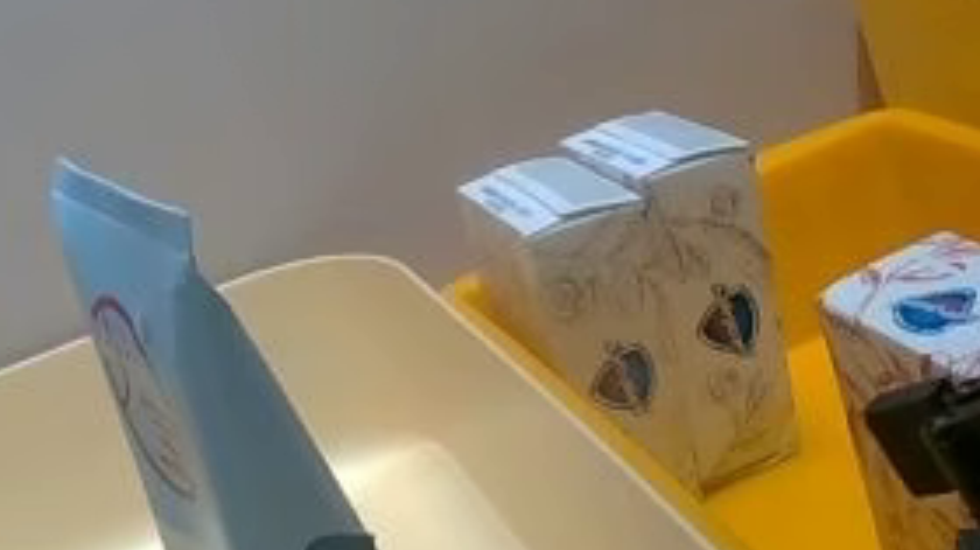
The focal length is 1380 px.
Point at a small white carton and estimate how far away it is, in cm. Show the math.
Position in the image: (687, 169)
Edges: (644, 114), (778, 457)
Size in the image = sqrt((778 - 644)^2 + (457 - 114)^2) = 368 px
Real size: about 11.0 cm
Depth = focal length * real size / size in the image = 1380 * 11.0 / 368 = 41.2 cm
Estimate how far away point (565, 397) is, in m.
0.34
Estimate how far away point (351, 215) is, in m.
0.48
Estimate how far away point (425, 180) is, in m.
0.49
